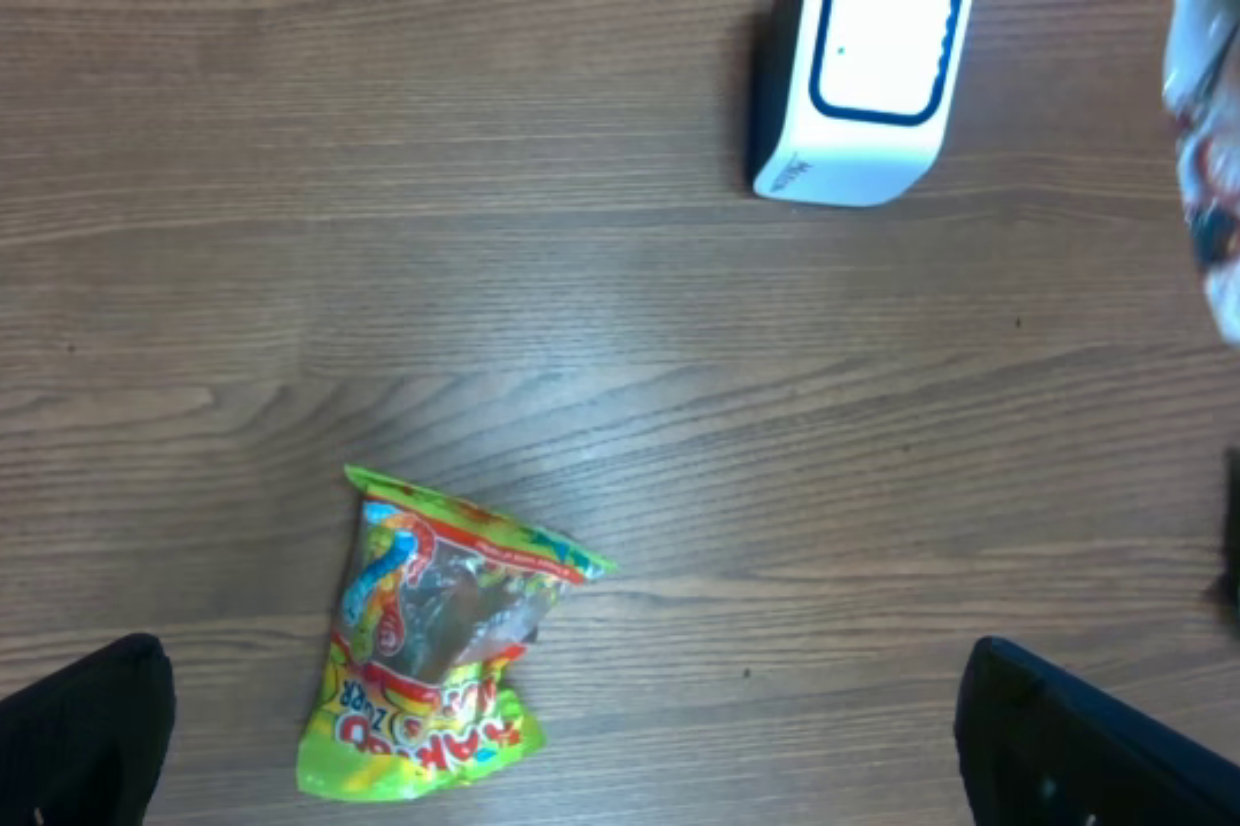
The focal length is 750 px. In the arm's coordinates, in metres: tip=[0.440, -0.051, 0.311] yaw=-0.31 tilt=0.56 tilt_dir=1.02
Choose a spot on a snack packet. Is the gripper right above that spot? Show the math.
Snack packet: at (462, 574)
Going straight down, the gripper lands at: (468, 527)
Error right in the picture ~ -0.002 m
Error up in the picture ~ -0.023 m
Picture right, in the arm's axes = (cos(yaw), sin(yaw)) = (cos(-0.31), sin(-0.31)) = (0.952, -0.305)
Picture up, in the arm's axes = (-sin(yaw), cos(yaw)) = (0.305, 0.952)
Move = error right * picture right + error up * picture up = -0.002 * (0.952, -0.305) + (-0.023) * (0.305, 0.952) = (-0.009, -0.021) m
Target = tip + move = (0.440, -0.051) + (-0.009, -0.021) = (0.431, -0.072) m
Distance to move = sqrt((-0.009)**2 + (-0.021)**2) = 0.023 m
Lined up (within 0.02 m)? 0.023 >= 0.02, so no
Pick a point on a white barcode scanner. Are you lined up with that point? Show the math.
White barcode scanner: at (855, 56)
Going straight down, the gripper lands at: (468, 527)
Error right in the picture ~ 0.188 m
Error up in the picture ~ 0.241 m
Picture right, in the arm's axes = (cos(yaw), sin(yaw)) = (cos(-0.31), sin(-0.31)) = (0.952, -0.305)
Picture up, in the arm's axes = (-sin(yaw), cos(yaw)) = (0.305, 0.952)
Move = error right * picture right + error up * picture up = 0.188 * (0.952, -0.305) + 0.241 * (0.305, 0.952) = (0.252, 0.172) m
Target = tip + move = (0.440, -0.051) + (0.252, 0.172) = (0.692, 0.121) m
Distance to move = sqrt(0.252**2 + 0.172**2) = 0.305 m
Lined up (within 0.02 m)? 0.305 >= 0.02, so no
